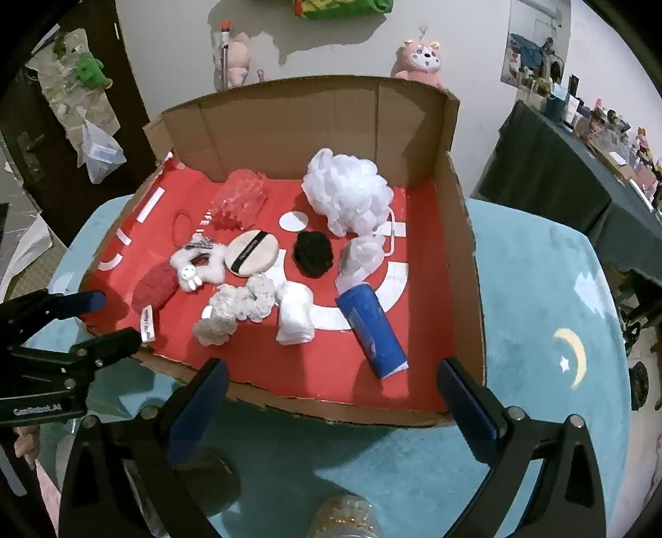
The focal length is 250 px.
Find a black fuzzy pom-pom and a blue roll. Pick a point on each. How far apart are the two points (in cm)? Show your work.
Black fuzzy pom-pom: at (313, 253), depth ≈ 21.2 cm
Blue roll: at (359, 305), depth ≈ 19.6 cm
Offset in the image plane ≈ 5.7 cm
Depth offset = 21.2 - 19.6 = 1.6 cm
Distance = sqrt(offset in the image plane^2 + depth offset^2) = sqrt(5.7^2 + 1.6^2) = 5.9 cm
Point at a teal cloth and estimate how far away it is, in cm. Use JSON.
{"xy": [419, 477], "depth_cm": 13.9}
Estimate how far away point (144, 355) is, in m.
0.166
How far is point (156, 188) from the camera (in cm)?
26.3
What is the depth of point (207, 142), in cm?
26.6
